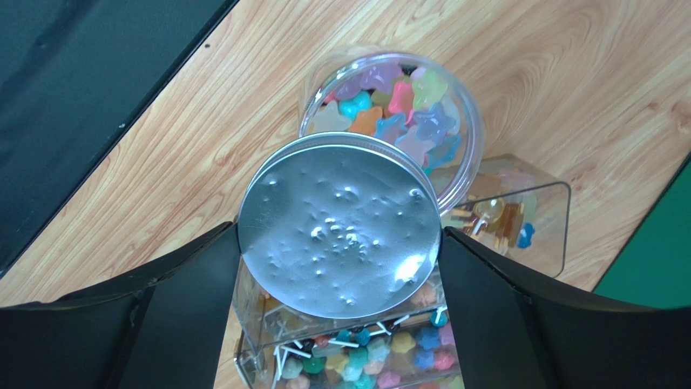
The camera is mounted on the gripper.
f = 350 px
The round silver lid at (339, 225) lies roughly 1.8 cm from the fingertips.
